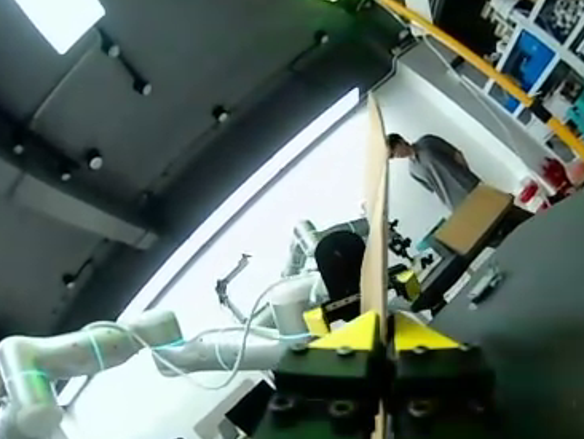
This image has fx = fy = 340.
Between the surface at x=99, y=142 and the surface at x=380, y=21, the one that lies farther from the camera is the surface at x=380, y=21.
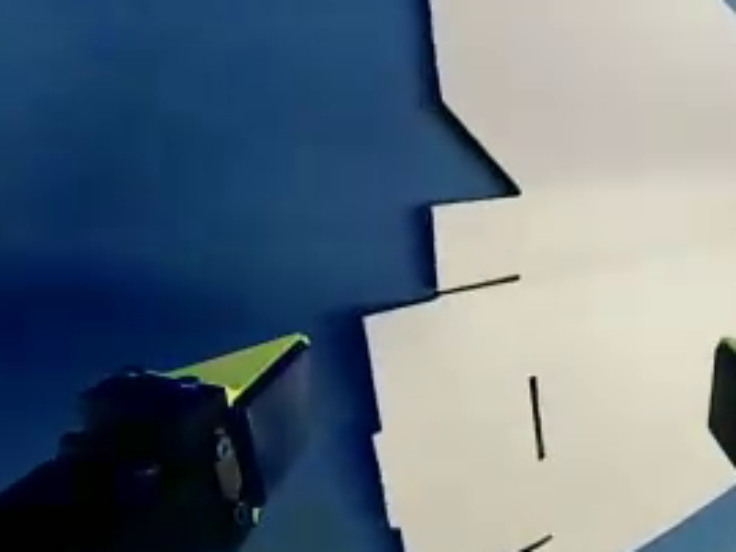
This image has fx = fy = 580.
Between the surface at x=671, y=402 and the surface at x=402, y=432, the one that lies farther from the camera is the surface at x=671, y=402.
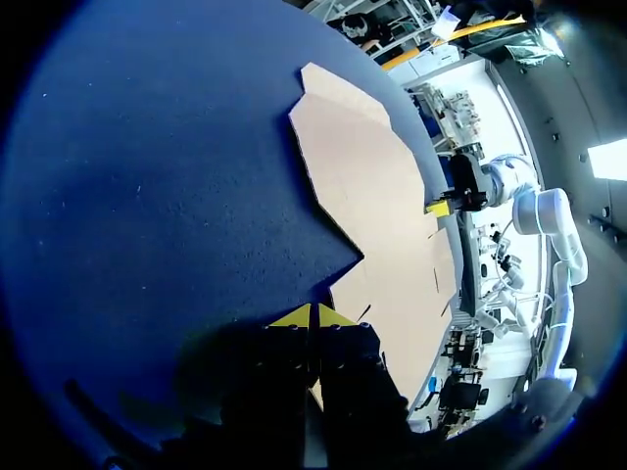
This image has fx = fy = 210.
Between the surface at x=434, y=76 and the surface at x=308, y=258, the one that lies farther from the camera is the surface at x=434, y=76.
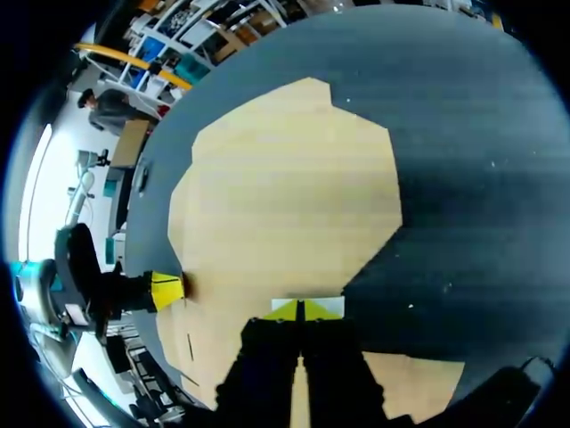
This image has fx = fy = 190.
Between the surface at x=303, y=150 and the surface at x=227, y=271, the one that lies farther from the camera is the surface at x=227, y=271.
